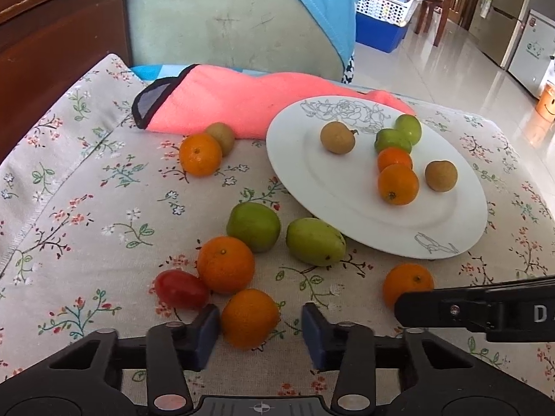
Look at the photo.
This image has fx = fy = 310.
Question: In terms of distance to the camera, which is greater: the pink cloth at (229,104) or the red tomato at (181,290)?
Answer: The pink cloth.

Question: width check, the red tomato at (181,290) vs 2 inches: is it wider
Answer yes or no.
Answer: No.

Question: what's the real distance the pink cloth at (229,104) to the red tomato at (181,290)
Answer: 18.3 centimeters.

